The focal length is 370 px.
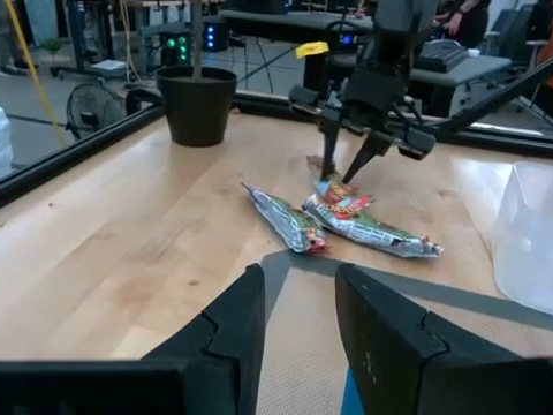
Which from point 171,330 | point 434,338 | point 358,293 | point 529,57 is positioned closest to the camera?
point 434,338

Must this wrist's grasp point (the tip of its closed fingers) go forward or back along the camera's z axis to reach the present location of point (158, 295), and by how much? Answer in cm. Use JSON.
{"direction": "forward", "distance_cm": 17.6}

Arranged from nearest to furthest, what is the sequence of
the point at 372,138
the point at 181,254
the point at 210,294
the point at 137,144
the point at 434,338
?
the point at 434,338 < the point at 210,294 < the point at 181,254 < the point at 372,138 < the point at 137,144

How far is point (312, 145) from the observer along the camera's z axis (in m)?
0.597

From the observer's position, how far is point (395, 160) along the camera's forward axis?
573 millimetres

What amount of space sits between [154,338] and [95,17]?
14.646ft

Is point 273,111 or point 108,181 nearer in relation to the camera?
point 108,181

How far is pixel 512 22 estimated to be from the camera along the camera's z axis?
3.853 metres

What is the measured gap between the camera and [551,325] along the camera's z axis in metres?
0.298

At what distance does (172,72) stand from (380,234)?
1.319ft

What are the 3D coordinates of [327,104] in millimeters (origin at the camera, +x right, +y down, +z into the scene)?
(61, -124, 451)

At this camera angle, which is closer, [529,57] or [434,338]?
[434,338]

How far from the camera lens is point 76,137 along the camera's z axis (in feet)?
6.536

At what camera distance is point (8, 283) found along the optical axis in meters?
0.281

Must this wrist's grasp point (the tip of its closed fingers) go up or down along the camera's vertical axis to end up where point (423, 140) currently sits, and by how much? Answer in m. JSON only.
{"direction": "up", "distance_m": 0.096}

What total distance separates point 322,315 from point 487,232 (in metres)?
0.243

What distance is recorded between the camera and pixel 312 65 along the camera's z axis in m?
1.090

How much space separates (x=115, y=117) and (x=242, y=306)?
1.930m

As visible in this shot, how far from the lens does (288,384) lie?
0.232 meters

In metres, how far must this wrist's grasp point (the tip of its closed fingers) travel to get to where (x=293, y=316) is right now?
0.183

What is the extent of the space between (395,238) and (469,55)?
112.0cm

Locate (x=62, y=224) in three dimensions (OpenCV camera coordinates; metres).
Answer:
(-0.210, 0.016, 0.357)

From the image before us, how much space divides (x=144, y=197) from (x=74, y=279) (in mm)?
143

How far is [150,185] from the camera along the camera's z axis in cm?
44.2

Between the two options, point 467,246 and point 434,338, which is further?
point 467,246

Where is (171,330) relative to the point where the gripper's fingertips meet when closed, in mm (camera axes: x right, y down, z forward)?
(-80, 66, 149)

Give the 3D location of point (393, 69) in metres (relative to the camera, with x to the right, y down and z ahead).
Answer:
(0.129, -0.152, 0.417)
